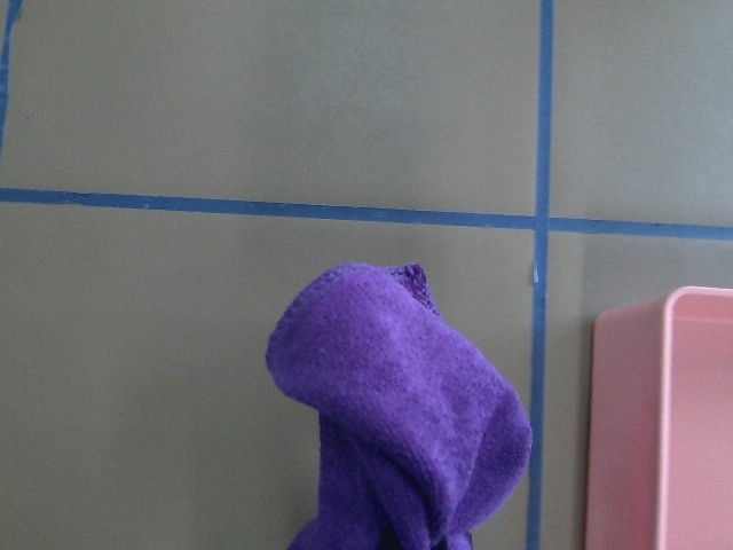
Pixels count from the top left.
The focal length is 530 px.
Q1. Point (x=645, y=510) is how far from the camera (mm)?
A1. 294 millimetres.

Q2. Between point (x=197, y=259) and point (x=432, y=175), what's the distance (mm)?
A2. 183 millimetres.

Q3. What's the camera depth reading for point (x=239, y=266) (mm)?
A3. 383 millimetres.

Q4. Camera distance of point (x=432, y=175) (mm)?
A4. 395 millimetres.

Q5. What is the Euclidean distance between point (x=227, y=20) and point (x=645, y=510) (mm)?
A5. 429 millimetres.

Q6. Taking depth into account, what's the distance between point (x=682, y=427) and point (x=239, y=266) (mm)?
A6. 340 millimetres.

